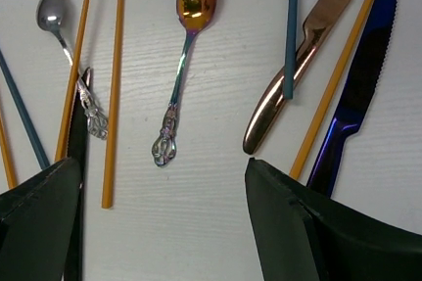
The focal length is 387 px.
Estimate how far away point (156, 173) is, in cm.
31.5
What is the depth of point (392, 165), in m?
0.252
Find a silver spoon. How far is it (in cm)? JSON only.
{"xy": [53, 12], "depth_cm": 35.9}
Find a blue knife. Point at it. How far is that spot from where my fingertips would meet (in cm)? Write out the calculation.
Where the fingertips would meet: pixel (160, 167), depth ≈ 14.9 cm
Blue knife: pixel (359, 91), depth ≈ 26.2 cm
Forward = object depth − fingertip depth = 26.2 − 14.9 = 11.3 cm
Right of the fingertips ≈ 13.6 cm
Down from the fingertips ≈ -3.6 cm
Total distance = √(forward² + right² + down²) = √(11.3² + 13.6² + (-3.6)²) = 18.0 cm
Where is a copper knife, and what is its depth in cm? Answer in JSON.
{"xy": [330, 7], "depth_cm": 27.5}
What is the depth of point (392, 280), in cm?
5.3
